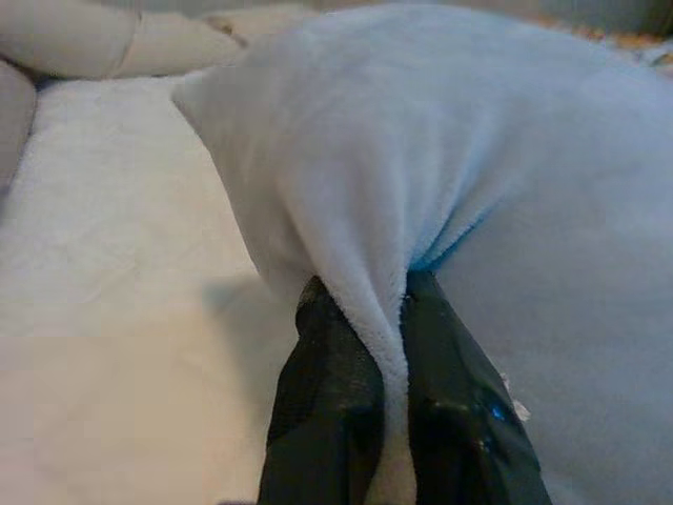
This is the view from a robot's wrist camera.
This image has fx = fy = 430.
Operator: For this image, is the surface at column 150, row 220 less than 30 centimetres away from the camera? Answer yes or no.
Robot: no
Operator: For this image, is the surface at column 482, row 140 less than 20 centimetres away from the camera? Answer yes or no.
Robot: yes
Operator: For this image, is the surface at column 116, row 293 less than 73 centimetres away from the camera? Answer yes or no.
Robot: yes
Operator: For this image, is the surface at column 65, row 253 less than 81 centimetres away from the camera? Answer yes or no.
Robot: yes
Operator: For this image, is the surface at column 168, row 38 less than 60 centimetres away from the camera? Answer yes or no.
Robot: no
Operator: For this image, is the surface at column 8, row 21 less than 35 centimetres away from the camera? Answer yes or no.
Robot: no
